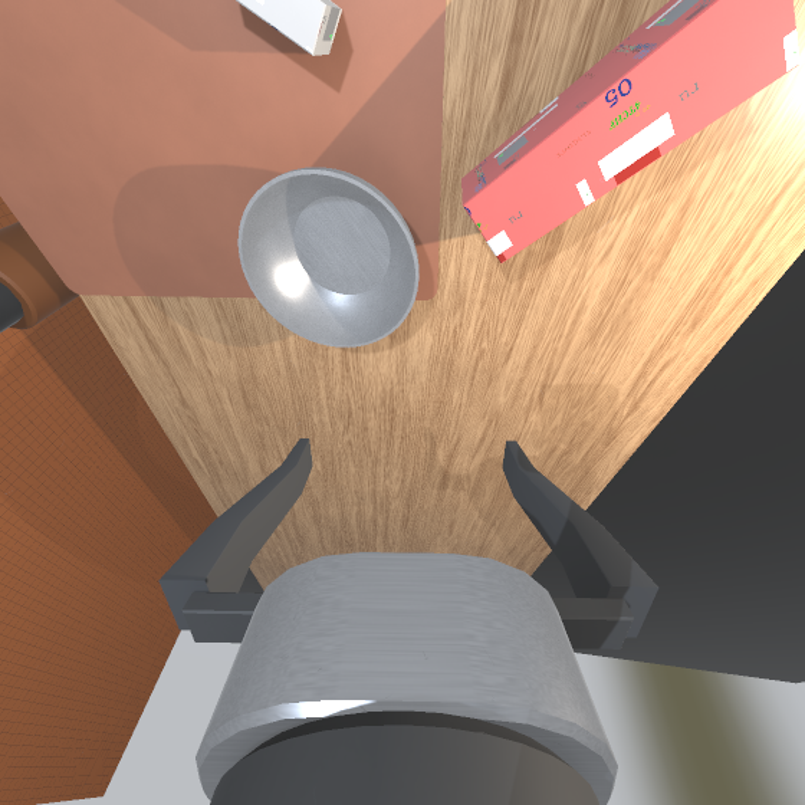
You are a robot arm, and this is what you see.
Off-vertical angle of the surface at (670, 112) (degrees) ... 90 deg
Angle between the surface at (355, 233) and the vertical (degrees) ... 90 deg
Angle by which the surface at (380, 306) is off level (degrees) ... 52 deg
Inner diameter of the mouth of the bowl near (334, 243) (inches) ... 5.5 inches
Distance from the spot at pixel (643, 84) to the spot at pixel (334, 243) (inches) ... 9.1 inches
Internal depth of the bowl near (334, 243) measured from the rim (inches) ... 1.9 inches
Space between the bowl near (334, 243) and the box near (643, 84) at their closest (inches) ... 1.7 inches
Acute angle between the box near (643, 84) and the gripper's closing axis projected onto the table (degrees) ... 40 deg
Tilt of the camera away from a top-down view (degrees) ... 45 deg
